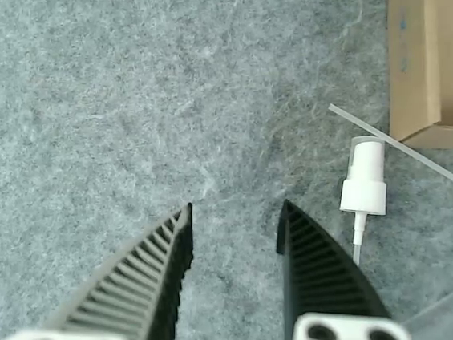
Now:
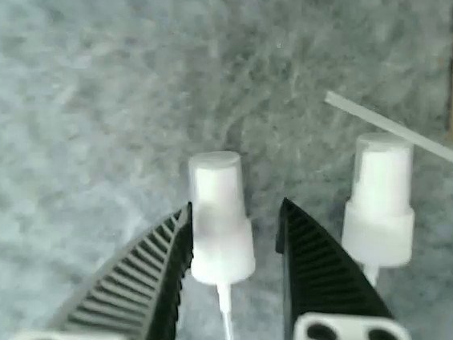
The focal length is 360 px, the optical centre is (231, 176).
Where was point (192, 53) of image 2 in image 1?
[256, 87]
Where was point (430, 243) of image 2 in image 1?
[407, 226]
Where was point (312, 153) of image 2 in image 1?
[323, 151]
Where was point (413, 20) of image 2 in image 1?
[384, 80]
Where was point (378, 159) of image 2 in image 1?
[363, 148]
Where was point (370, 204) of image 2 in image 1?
[358, 176]
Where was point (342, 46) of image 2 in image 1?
[343, 90]
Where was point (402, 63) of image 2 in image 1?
[378, 103]
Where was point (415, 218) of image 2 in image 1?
[394, 203]
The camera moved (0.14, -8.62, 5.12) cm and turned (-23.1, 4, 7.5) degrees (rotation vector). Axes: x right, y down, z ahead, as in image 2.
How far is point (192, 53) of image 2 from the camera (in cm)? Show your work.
Match in image 1: (256, 87)
Lens distortion: small
Corrected for the turn = (256, 87) rotated by (23.1, -4, -7.5) degrees = (208, -96)
Disparity in y = -96 − 53 = -149 px
Pixels from centre = -96 − 176 = -272 px
Depth = (focal length × move down − pixels from centre × move ahead) / disparity = (360 × (-8.62) − (-272) × 5.12) / (-149) = (-3103.2 − (-1392.64)) / (-149) = -1710.56 / (-149) = 11.5 cm
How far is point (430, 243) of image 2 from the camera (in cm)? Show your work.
Match in image 1: (407, 226)
Lens distortion: small
Corrected for the turn = (407, 226) rotated by (23.1, -4, -7.5) degrees = (378, 57)
Disparity in y = 57 − 243 = -186 px
Pixels from centre = 57 − 176 = -119 px
Depth = (focal length × move down − pixels from centre × move ahead) / disparity = (360 × (-8.62) − (-119) × 5.12) / (-186) = (-3103.2 − (-609.28)) / (-186) = -2493.92 / (-186) = 13.4 cm
